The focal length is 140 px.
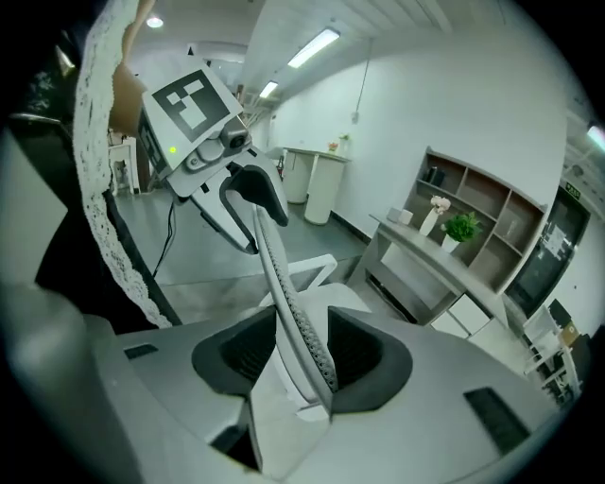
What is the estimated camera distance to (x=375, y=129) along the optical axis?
114.2 centimetres

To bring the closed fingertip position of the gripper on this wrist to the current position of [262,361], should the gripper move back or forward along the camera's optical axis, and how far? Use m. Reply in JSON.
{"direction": "back", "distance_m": 0.025}

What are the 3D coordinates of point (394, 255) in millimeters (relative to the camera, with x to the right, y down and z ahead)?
(797, 138, 1122)

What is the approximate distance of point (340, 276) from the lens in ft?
4.085

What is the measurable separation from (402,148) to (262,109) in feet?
17.763

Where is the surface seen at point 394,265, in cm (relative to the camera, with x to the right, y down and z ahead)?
(80.0, 22.2, 112.0)

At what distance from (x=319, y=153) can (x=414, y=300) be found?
147.1cm

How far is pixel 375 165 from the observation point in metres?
1.235

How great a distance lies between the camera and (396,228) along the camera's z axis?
78.8 cm

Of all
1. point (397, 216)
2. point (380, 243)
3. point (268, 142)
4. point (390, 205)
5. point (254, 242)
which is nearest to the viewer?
point (254, 242)

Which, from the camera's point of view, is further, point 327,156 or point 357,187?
point 357,187

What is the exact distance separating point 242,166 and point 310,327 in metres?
0.176

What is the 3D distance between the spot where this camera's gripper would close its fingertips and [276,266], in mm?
45

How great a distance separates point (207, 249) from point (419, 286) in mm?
1637

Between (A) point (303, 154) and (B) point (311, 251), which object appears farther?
(A) point (303, 154)

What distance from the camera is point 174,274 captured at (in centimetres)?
66.2

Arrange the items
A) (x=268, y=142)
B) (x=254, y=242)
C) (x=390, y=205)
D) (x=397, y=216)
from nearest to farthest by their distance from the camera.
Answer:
(x=254, y=242) → (x=397, y=216) → (x=390, y=205) → (x=268, y=142)

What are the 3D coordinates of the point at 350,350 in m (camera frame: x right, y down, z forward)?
(0.029, 0.070, 0.074)

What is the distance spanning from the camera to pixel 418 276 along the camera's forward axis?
93.8cm

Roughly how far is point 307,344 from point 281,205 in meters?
0.154

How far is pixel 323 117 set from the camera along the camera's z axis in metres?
1.770

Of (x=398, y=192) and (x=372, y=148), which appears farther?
(x=372, y=148)

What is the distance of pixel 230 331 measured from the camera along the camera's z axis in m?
0.061

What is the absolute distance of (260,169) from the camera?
0.160 m

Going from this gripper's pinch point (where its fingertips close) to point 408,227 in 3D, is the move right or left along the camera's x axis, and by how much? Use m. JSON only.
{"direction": "right", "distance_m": 0.751}

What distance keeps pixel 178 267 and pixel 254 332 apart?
98.3 cm

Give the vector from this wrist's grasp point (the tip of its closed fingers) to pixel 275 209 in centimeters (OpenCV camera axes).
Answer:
(-3.0, -9.3, 7.6)
